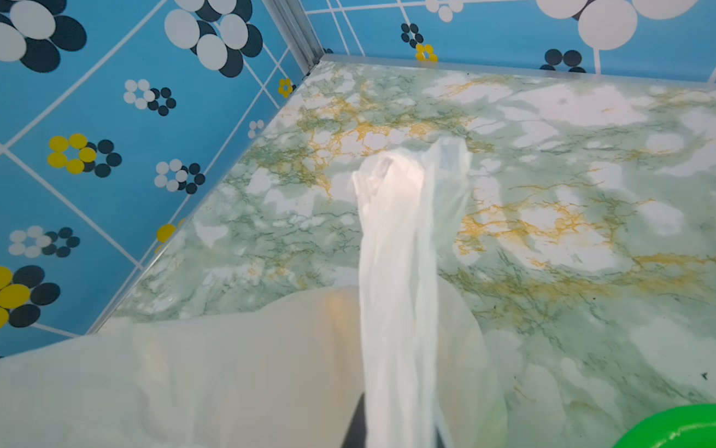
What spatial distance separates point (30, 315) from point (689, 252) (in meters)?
0.695

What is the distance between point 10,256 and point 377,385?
21.80 inches

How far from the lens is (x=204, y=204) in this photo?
20.67 inches

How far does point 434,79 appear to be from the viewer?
47.0 centimetres

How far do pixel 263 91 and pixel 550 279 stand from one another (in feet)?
1.753

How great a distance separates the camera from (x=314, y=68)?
65.5 cm

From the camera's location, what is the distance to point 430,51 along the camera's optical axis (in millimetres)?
511

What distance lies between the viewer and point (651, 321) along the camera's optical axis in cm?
24.5

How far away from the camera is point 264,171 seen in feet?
1.677

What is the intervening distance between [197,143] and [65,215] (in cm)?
18.3

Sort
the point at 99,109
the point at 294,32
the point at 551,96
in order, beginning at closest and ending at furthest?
the point at 551,96 → the point at 99,109 → the point at 294,32

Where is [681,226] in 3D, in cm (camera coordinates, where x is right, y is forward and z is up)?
(25.1, 26.4, -0.2)

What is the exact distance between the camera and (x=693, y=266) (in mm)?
248

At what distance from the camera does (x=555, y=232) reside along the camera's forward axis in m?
0.303

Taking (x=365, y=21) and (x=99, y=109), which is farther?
(x=365, y=21)

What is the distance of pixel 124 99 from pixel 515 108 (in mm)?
491

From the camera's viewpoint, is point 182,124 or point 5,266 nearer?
point 5,266

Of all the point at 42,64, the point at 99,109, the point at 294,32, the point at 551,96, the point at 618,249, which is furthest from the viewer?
the point at 294,32

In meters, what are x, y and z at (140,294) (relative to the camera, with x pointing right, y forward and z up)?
(-0.263, 0.481, -0.079)

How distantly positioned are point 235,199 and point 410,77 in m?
0.284

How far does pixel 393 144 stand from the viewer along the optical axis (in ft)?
1.426

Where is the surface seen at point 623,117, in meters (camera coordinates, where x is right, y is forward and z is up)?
(0.259, 0.330, 0.097)

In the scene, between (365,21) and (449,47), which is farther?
(365,21)
